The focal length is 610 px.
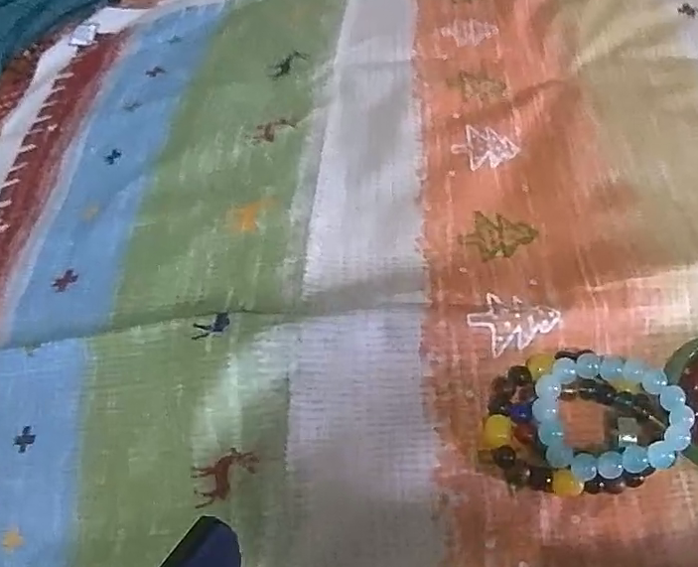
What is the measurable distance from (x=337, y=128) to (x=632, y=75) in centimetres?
21.2

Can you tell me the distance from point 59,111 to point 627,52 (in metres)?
0.49

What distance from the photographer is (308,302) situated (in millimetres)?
313

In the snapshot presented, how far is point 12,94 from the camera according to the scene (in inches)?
22.15

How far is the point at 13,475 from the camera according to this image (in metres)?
0.29

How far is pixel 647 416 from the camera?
0.24 metres

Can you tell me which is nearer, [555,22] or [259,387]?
[259,387]

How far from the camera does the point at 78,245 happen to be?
1.273 ft

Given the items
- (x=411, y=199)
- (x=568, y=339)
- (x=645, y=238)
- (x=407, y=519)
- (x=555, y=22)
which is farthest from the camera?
(x=555, y=22)

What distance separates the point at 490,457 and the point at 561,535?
0.05 m

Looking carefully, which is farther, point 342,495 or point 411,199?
point 411,199

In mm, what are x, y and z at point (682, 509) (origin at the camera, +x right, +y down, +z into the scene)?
(139, 96, 218)

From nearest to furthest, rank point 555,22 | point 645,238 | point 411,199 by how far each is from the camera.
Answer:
1. point 645,238
2. point 411,199
3. point 555,22

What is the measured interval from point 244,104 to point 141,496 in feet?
0.94

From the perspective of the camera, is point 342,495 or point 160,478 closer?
point 342,495

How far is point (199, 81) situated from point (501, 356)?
346mm

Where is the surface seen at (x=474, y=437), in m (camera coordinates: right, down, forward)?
(0.054, 0.067, 0.256)

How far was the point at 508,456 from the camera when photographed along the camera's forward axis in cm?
24.5

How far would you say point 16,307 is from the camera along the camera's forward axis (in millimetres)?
370

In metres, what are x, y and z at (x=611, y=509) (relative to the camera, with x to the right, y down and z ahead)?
(0.108, 0.095, 0.226)

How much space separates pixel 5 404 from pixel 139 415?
106mm

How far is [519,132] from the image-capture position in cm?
36.8

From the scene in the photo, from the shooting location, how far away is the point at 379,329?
0.937 feet
